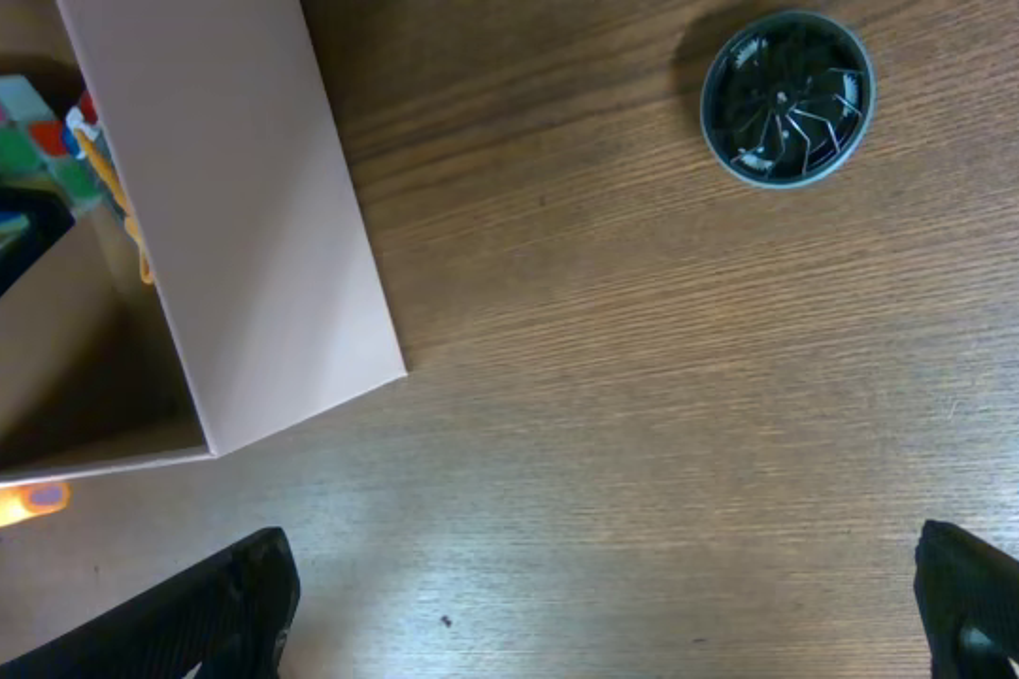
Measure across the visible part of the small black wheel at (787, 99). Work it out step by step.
Physical size ≈ 5.2 cm
Opposite edges: (713, 62), (862, 137)
Size in pixels = √((862 − 713)² + (137 − 62)²) = 167 px
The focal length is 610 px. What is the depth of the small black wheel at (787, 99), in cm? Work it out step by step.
Depth = focal length × physical size / size in pixels = 610 × 5.2 / 167 = 19.0 cm
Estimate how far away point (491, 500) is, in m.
0.29
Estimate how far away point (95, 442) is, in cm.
29.8
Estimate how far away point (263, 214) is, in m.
0.22
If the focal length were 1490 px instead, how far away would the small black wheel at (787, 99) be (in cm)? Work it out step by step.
Depth = focal length × physical size / size in pixels = 1490 × 5.2 / 167 = 46.4 cm
